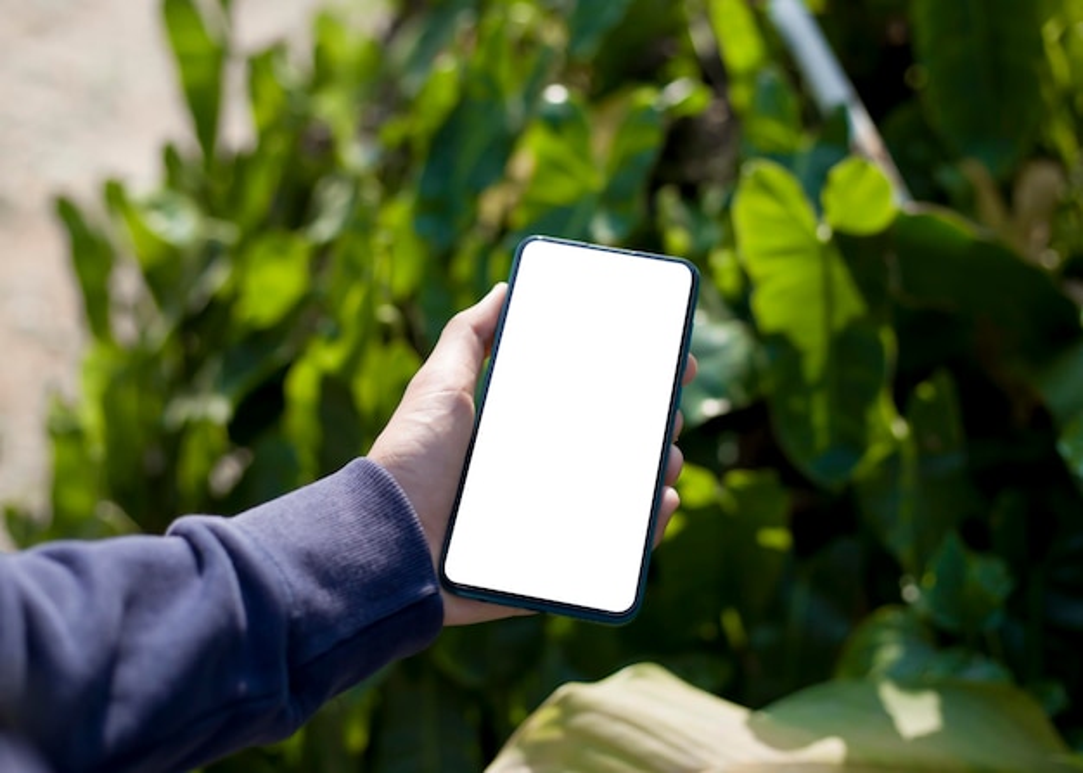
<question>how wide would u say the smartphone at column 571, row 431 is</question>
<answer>8.2 centimeters</answer>
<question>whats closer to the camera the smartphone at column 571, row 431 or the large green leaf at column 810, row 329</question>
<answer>the smartphone</answer>
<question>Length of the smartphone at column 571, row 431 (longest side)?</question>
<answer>15.6 centimeters</answer>
